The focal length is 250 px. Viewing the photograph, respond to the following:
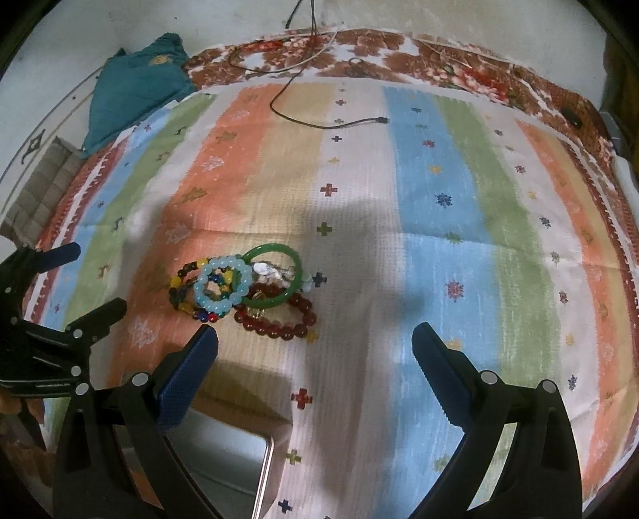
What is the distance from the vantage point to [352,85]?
419mm

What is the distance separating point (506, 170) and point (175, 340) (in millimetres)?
514

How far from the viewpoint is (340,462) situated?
15.4 cm

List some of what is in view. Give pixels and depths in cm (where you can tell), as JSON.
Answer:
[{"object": "bangle", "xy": [276, 282]}, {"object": "wooden box", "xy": [240, 451], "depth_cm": 11.4}, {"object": "red bracelet", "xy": [280, 319]}]

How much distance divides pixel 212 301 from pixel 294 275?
0.281 ft

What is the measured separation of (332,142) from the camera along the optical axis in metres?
0.329

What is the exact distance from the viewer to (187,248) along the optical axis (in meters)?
0.267

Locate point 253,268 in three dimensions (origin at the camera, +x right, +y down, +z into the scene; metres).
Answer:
(-0.067, 0.008, 0.247)

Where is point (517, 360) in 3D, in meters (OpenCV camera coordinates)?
(0.206, 0.103, 0.177)

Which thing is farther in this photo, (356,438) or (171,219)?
(171,219)

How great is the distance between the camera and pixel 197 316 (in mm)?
222

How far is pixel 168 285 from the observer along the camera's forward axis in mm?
244

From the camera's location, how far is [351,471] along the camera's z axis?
0.148 m

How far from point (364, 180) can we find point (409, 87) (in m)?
0.343

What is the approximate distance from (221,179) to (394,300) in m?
0.274

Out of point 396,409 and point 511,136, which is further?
point 511,136

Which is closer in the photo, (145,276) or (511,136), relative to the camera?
(145,276)

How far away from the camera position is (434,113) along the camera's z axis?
0.362m
